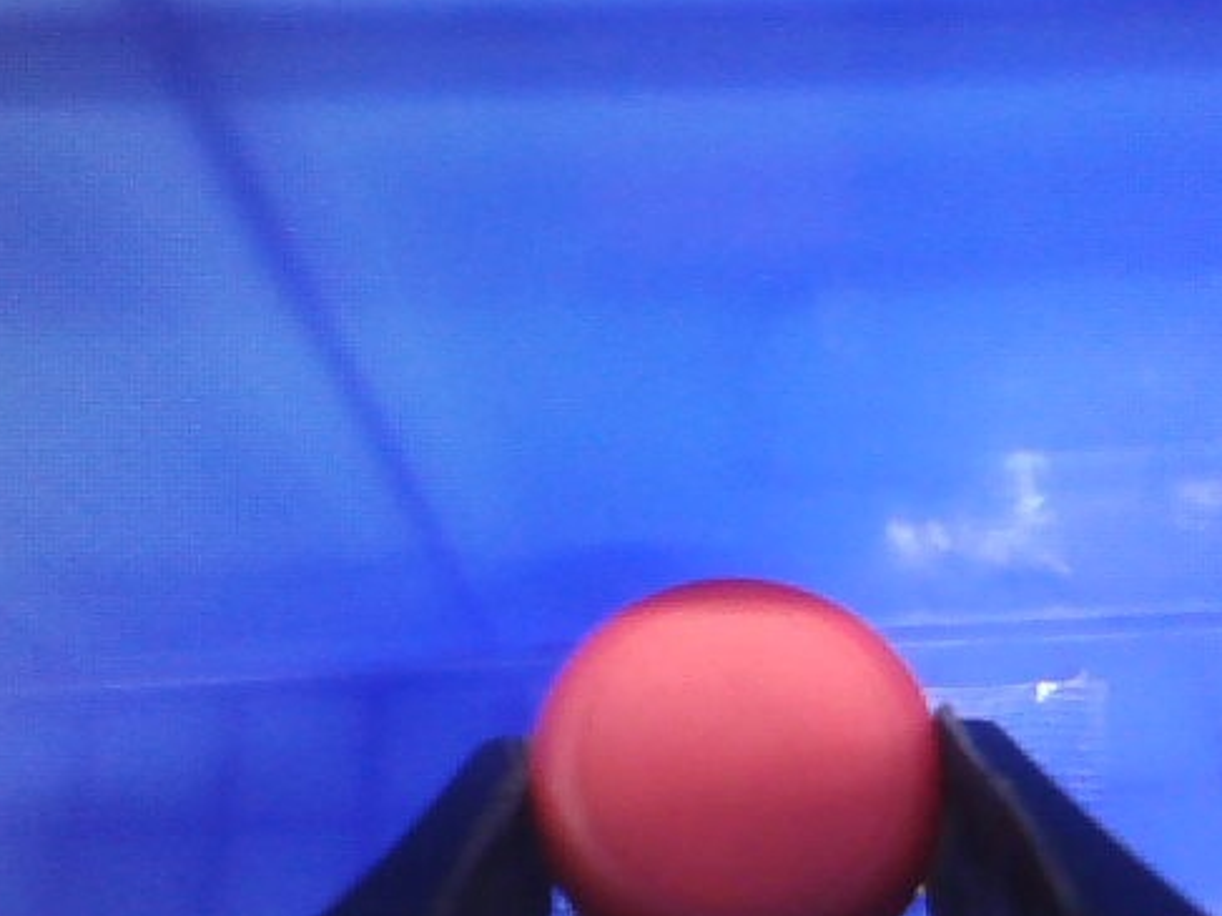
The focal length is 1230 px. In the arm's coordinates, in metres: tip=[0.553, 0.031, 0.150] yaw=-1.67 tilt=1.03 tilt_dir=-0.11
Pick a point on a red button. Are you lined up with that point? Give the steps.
Red button: pixel (736, 754)
Where the gripper would land, going straight down: (746, 825)
Error right in the picture ≈ -0.001 m
Error up in the picture ≈ -0.001 m
Picture right, in the arm's axes = (cos(yaw), sin(yaw)) = (cos(-1.67), sin(-1.67)) = (-0.099, -0.995)
Picture up, in the arm's axes = (-sin(yaw), cos(yaw)) = (0.995, -0.099)
Move = error right * picture right + error up * picture up = -0.001 * (-0.099, -0.995) + (-0.001) * (0.995, -0.099) = (-0.001, 0.001) m
New position = tip + move = (0.553, 0.031) + (-0.001, 0.001) = (0.552, 0.032) m
Distance to move = sqrt((-0.001)^2 + 0.001^2) = 0.001 m
Lined up (within 0.02 m)? 0.001 < 0.02, so yes
